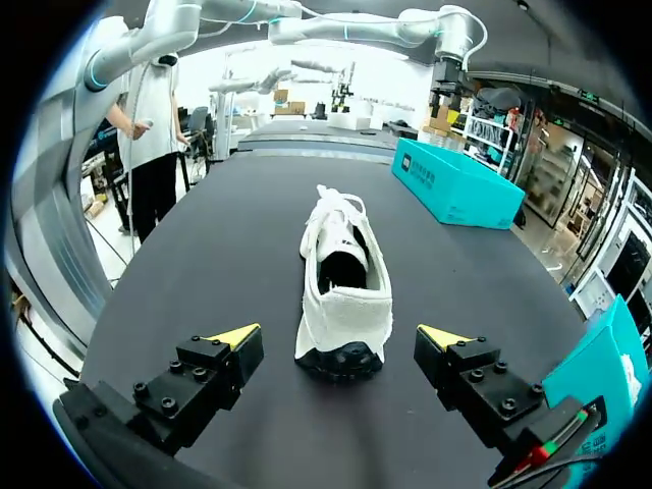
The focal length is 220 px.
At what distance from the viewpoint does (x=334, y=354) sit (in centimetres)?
15.4

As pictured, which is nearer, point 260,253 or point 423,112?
point 260,253

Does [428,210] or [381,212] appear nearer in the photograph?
[381,212]

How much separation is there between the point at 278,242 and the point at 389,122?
13.539 feet

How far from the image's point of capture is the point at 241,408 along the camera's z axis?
0.148 m

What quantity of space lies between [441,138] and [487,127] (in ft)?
4.026

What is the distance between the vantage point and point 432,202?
50.6 cm

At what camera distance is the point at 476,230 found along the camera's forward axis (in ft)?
1.586

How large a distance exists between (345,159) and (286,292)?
0.701 metres

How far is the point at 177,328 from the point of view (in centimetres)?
19.6

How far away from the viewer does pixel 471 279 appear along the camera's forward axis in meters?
0.331

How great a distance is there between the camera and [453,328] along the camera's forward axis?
0.249m

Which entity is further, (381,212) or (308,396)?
(381,212)

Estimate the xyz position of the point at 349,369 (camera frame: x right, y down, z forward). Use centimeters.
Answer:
(0.8, 9.9, 16.1)

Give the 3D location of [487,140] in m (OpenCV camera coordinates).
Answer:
(2.418, -1.821, 2.548)

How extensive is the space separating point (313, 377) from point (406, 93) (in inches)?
179.14

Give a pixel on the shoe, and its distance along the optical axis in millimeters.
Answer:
(341,295), 144 millimeters

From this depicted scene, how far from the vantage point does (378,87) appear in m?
3.055
